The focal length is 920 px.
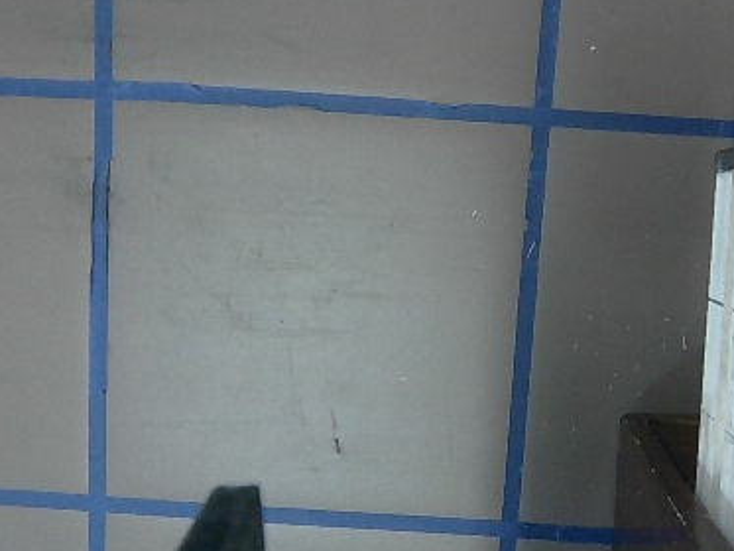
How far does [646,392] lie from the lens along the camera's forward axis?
51.1 cm

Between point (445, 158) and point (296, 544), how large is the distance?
240 mm

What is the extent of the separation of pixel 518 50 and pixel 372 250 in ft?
0.45

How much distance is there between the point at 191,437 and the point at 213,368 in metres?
0.04

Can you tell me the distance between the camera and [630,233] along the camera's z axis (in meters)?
0.50

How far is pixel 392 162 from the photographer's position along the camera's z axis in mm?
509

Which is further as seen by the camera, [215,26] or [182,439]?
[182,439]

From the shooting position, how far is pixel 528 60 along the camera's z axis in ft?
1.62

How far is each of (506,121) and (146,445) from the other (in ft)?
0.91

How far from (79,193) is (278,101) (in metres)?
0.12

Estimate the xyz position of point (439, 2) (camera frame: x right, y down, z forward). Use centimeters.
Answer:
(3.9, -14.7, 49.5)

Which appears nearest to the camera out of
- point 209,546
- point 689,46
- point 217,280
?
point 209,546

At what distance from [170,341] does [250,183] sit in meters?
0.10

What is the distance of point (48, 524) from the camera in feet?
1.84

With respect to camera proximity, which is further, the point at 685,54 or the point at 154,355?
the point at 154,355

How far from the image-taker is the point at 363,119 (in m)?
0.51

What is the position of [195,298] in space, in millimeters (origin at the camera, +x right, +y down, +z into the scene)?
(-95, 13, 532)

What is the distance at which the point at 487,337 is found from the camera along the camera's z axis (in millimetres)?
517

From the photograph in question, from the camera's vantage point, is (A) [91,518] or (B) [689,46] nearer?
(B) [689,46]

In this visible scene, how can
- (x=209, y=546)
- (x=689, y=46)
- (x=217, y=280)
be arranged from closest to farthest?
(x=209, y=546) < (x=689, y=46) < (x=217, y=280)

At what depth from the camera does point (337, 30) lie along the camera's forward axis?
50.3 cm

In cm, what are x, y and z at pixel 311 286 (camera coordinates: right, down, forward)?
(-3.0, 0.6, 52.4)

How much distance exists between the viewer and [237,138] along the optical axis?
0.52 m
